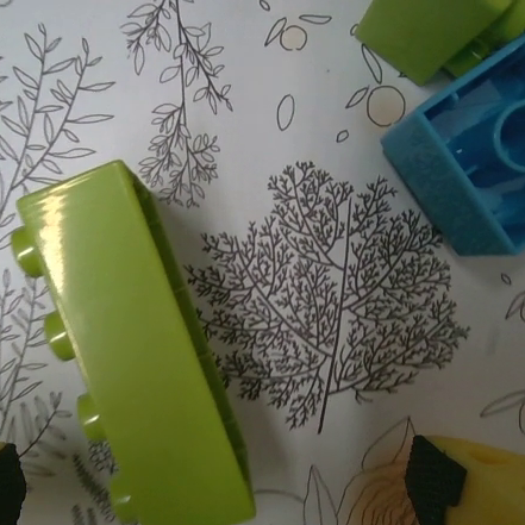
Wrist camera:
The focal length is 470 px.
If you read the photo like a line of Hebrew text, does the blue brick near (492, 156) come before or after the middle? before
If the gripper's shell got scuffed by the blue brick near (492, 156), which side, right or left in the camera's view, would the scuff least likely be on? left
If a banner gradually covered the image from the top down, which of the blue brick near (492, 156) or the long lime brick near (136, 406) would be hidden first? the blue brick
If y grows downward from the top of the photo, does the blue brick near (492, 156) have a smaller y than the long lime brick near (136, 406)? yes
